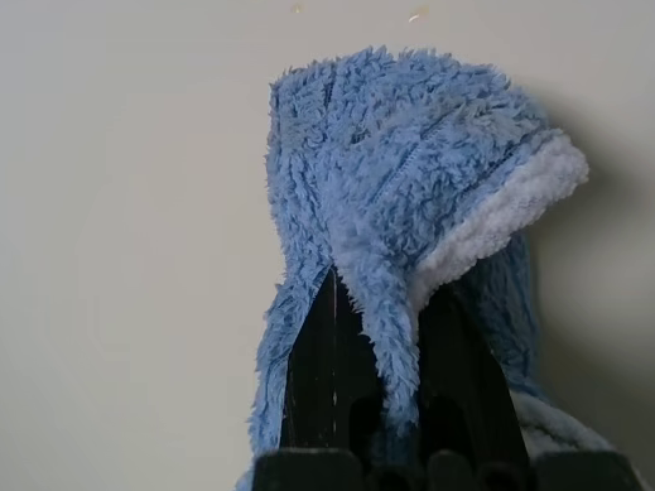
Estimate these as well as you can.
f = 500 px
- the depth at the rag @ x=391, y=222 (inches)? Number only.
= 3.8
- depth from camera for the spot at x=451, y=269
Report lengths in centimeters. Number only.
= 9.9
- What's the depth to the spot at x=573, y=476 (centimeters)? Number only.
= 6.0
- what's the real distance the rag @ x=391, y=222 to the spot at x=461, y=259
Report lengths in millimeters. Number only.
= 16
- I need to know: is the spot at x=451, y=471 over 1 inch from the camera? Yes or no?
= yes
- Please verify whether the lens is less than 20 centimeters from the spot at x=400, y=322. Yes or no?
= yes
